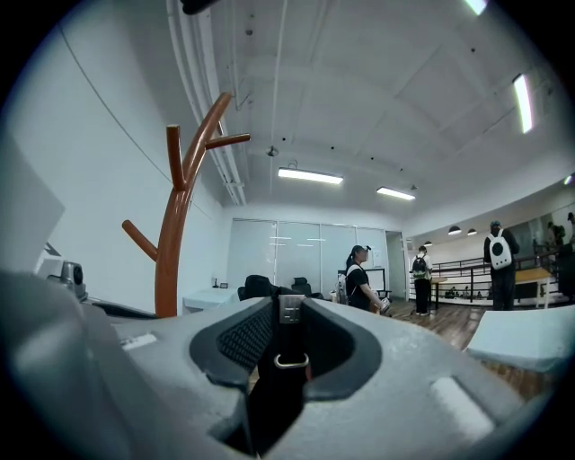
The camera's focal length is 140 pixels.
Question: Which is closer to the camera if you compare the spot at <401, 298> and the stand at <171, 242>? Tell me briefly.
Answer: The closer one is the stand at <171, 242>.

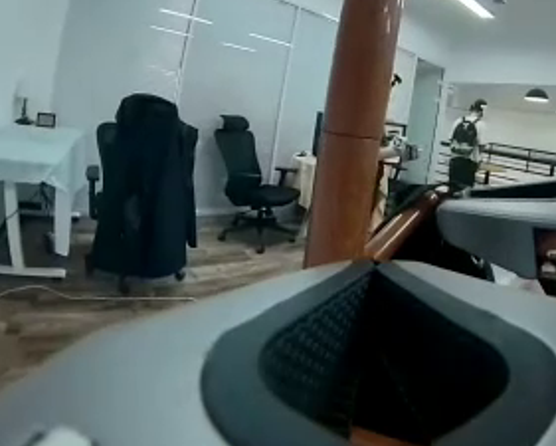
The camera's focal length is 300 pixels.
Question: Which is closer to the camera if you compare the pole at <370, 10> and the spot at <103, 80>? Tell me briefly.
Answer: The closer one is the pole at <370, 10>.

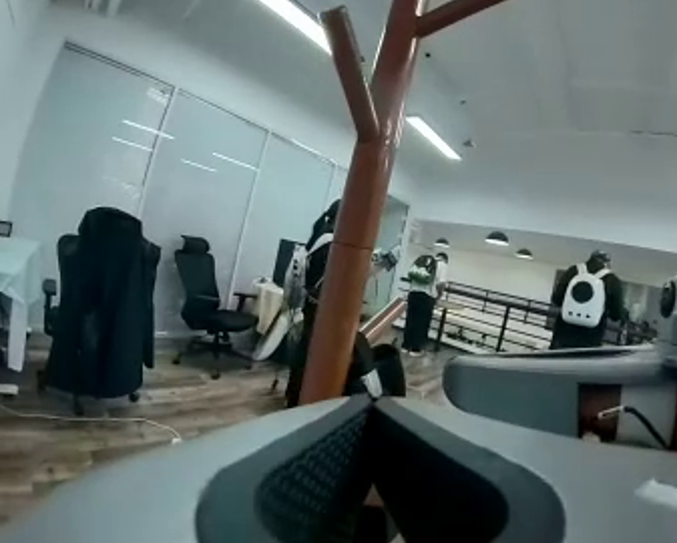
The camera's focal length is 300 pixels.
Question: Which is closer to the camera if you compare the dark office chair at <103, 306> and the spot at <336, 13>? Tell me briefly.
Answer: The closer one is the spot at <336, 13>.

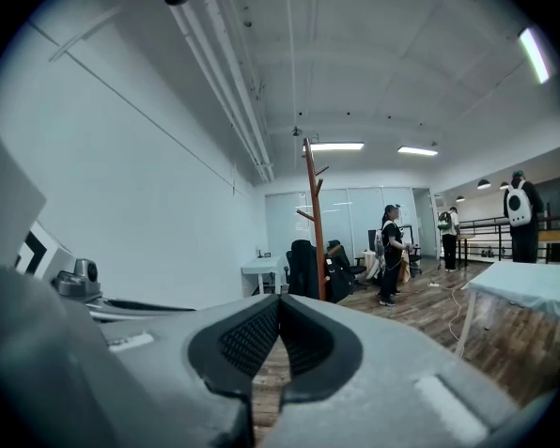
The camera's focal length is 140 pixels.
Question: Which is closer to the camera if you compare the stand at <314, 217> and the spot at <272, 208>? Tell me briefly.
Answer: The closer one is the stand at <314, 217>.

